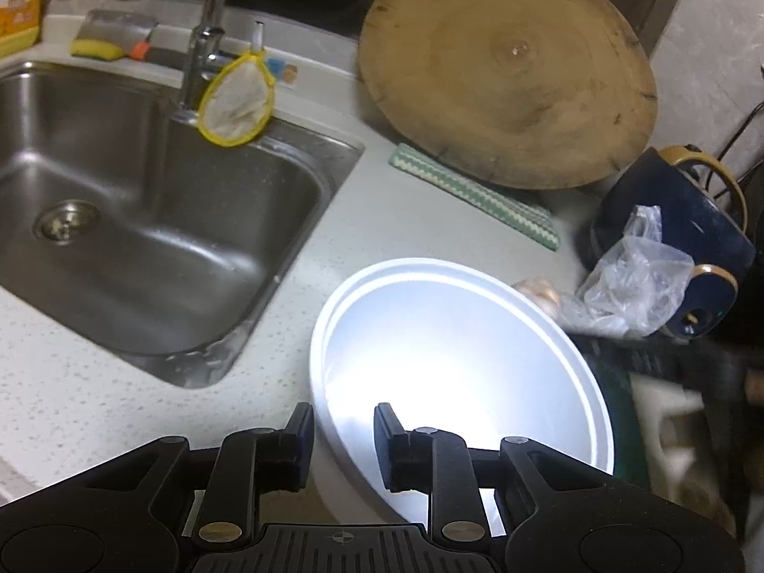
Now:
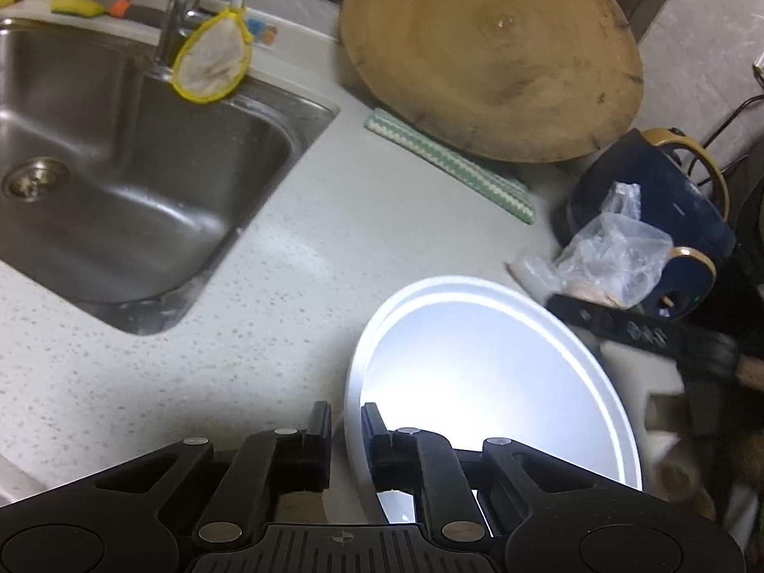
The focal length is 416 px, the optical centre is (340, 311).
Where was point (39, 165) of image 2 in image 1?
[70, 208]
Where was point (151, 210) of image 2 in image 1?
[184, 251]
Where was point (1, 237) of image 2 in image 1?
[36, 280]
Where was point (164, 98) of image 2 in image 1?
[191, 142]
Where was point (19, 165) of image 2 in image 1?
[49, 207]
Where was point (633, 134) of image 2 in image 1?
[650, 154]
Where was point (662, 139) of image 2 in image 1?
[679, 157]
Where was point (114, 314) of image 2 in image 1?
[161, 366]
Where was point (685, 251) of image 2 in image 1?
[706, 268]
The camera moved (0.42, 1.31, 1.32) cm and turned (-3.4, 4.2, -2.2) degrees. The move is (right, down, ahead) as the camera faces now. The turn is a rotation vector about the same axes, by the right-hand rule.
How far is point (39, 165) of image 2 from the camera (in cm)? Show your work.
Match in image 1: (70, 208)
Lens distortion: too large to triangulate
Estimated depth ≈ 49.2 cm
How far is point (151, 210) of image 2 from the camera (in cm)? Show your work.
Match in image 1: (184, 251)
Lens distortion: too large to triangulate
Estimated depth ≈ 51.3 cm
